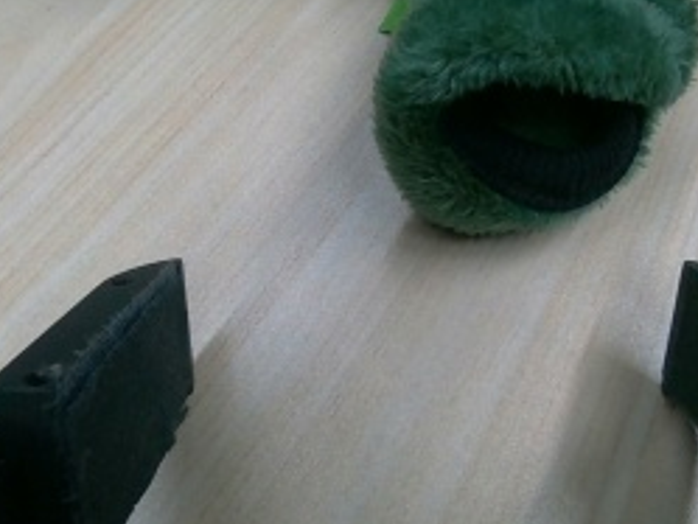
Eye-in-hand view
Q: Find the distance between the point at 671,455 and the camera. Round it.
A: 0.10 meters
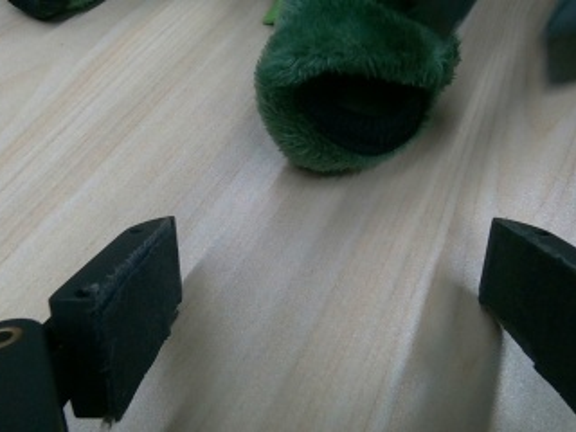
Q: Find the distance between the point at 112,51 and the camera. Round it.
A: 0.15 meters
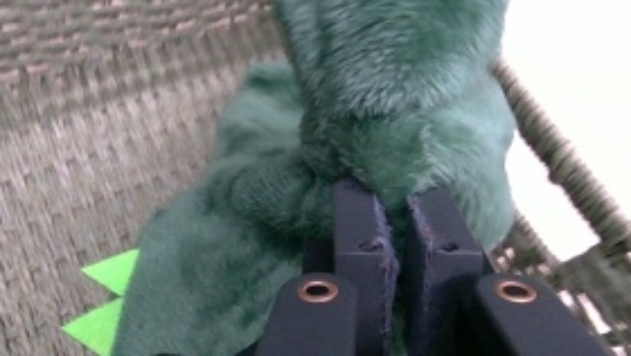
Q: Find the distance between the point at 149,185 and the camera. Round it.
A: 0.27 meters
